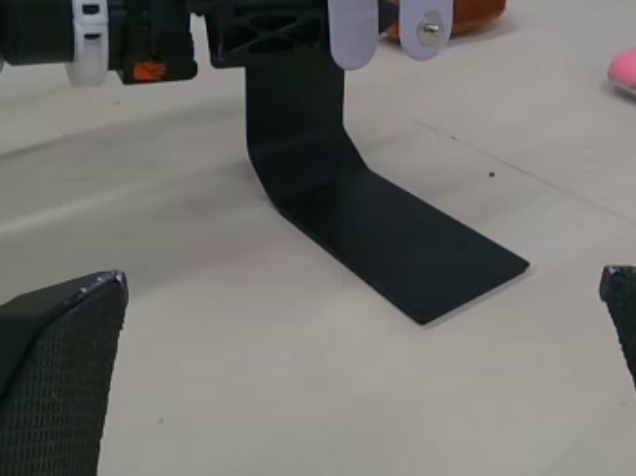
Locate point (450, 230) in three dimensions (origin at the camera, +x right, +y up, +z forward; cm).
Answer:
(5.3, 0.3, 28.9)

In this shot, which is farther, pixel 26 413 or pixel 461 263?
pixel 461 263

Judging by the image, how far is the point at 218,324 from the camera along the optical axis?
24.8 centimetres

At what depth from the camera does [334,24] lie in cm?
23.4

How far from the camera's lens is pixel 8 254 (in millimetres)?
282

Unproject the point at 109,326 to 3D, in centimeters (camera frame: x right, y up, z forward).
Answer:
(-2.8, -1.2, 9.5)

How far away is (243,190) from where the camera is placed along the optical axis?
0.325m

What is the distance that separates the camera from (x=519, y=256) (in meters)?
0.275

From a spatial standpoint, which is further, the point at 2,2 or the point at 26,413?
the point at 2,2

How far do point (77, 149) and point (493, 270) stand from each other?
0.217 m

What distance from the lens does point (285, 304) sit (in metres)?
0.257

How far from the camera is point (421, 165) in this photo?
1.126ft

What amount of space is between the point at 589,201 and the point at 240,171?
0.524 ft

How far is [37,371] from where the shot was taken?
70mm

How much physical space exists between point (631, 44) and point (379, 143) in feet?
0.768

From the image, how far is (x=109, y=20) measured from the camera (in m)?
0.237

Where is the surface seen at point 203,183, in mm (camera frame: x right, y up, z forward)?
(-53, 25, 331)

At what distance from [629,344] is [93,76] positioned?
0.671ft

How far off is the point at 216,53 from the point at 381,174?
0.120 metres

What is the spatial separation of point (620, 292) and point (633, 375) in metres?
0.011
